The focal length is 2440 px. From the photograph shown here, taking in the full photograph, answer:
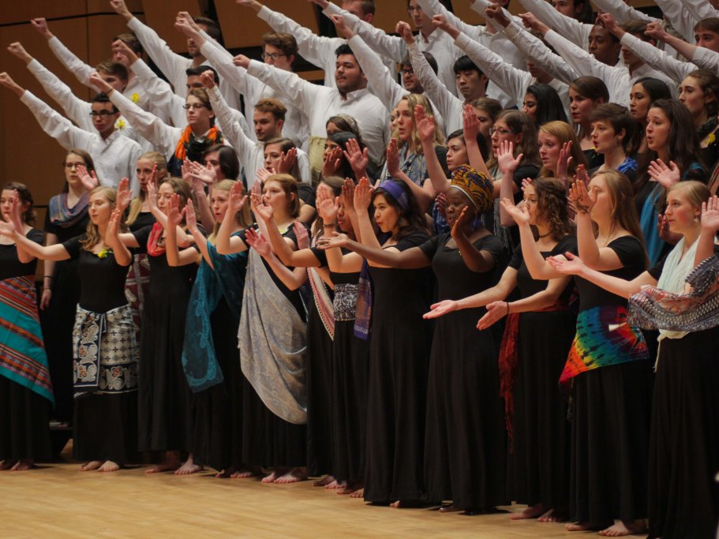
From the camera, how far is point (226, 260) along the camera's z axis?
11727 millimetres

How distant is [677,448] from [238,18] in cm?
964

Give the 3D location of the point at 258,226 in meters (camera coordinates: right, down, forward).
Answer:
(-0.46, -0.19, 11.01)

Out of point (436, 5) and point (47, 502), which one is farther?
point (436, 5)

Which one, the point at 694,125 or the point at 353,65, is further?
the point at 353,65

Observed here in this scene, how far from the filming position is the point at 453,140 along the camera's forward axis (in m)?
10.5

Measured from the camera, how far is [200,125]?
13571 mm

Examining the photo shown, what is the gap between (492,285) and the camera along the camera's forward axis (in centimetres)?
963

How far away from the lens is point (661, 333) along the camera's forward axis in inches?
320

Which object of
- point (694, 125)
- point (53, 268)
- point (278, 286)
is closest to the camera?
point (694, 125)

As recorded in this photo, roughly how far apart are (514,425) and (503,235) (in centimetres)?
123

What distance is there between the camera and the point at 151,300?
479 inches

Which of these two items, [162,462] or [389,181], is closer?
[389,181]

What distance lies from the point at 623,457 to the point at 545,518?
0.70 m

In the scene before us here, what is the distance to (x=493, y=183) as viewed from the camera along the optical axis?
392 inches

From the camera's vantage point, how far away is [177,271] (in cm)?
1207

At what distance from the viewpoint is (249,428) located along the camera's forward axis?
37.7 feet

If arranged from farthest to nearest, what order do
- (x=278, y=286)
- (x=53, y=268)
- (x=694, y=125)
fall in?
(x=53, y=268) > (x=278, y=286) > (x=694, y=125)

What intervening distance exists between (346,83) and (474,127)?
2.65m

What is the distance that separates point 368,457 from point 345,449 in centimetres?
63

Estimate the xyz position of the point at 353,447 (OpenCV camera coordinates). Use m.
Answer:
(-0.03, 0.77, 10.59)

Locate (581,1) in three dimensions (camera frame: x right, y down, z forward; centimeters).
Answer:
(113, -137, 1248)

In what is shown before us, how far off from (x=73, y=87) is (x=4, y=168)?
1.20m
